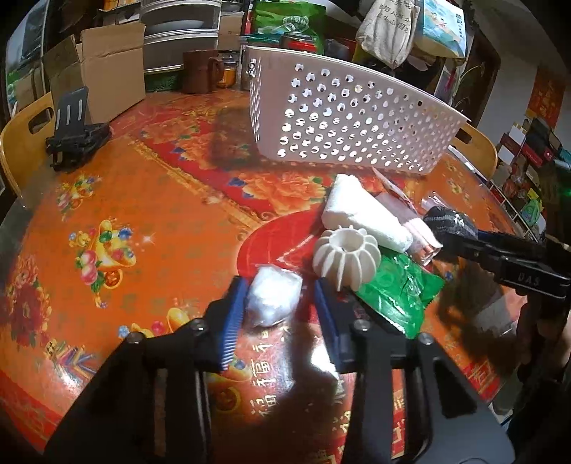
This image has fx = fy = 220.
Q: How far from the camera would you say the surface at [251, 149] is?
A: 25.6 centimetres
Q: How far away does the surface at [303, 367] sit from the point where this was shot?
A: 10.7 centimetres
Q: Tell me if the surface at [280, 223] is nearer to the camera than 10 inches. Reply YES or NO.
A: YES
